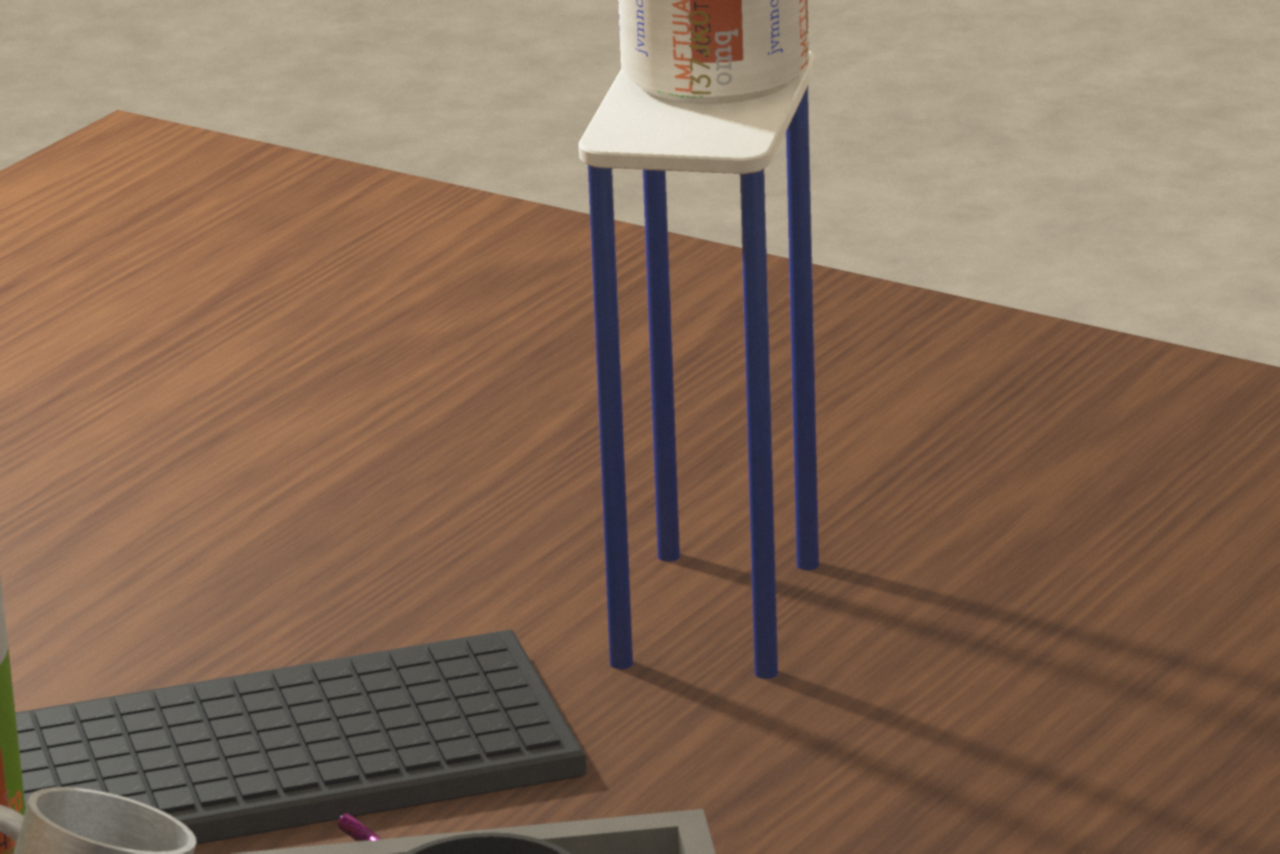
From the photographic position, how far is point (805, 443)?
91.38 inches

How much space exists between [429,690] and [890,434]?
377mm

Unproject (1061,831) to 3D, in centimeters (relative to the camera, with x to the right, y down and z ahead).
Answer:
(18.9, 18.1, 211.1)

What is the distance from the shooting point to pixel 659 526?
7.738ft

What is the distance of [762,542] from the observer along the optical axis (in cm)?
221.9

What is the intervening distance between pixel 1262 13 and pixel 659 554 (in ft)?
10.24

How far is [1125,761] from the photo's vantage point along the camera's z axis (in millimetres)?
2166

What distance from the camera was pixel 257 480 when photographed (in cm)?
246.7

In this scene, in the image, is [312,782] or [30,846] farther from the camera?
[312,782]

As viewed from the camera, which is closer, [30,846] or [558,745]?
[30,846]

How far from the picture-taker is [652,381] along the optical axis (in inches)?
91.55

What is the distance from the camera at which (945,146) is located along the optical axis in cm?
503.4

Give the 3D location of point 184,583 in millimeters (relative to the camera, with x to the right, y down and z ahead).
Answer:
(-228, 78, 2363)

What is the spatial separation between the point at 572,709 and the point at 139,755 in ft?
0.68

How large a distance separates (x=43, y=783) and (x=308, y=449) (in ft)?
1.28

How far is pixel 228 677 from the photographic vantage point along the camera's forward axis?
2.24 meters

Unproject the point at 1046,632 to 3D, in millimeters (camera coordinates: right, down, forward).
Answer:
(197, 99, 2283)

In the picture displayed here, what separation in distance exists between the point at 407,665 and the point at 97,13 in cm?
335.5

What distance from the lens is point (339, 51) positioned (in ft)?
17.58

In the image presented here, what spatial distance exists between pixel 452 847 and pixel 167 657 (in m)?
0.43
